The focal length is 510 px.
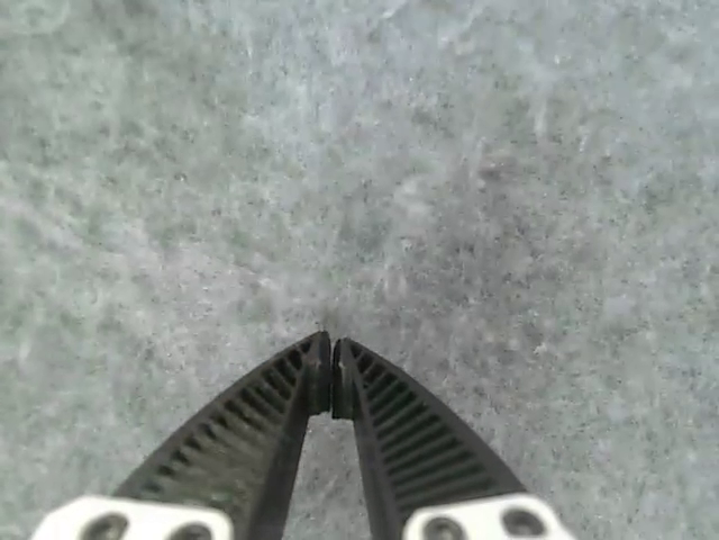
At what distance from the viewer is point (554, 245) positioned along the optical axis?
0.559ft

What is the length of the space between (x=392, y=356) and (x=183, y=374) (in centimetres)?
5.9

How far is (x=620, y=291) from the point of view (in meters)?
0.17

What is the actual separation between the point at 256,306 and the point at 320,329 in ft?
0.06

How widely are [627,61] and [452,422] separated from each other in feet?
0.53

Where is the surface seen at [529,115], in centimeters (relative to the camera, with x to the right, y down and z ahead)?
(5.5, -5.4, 17.6)

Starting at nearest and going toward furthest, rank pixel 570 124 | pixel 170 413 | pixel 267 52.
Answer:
pixel 170 413
pixel 267 52
pixel 570 124

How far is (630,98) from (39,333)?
0.21 metres

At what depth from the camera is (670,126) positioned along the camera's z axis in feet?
0.62

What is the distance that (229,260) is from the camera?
14.6 centimetres

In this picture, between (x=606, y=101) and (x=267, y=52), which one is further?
(x=606, y=101)

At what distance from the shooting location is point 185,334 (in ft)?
0.46

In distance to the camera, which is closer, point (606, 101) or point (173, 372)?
point (173, 372)

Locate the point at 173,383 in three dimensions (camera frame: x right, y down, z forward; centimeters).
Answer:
(-5.3, 3.0, 13.7)

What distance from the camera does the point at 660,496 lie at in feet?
0.54

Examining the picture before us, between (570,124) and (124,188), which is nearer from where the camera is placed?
(124,188)

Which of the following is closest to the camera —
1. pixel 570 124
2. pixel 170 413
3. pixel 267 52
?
pixel 170 413

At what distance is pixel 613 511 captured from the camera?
0.524 ft

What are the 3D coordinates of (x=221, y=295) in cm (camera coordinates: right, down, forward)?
(-4.2, 0.7, 14.4)

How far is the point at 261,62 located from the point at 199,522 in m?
0.13

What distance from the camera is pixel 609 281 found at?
173 mm

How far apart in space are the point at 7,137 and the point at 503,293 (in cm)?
15.0

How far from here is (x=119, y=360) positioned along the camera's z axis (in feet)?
0.44
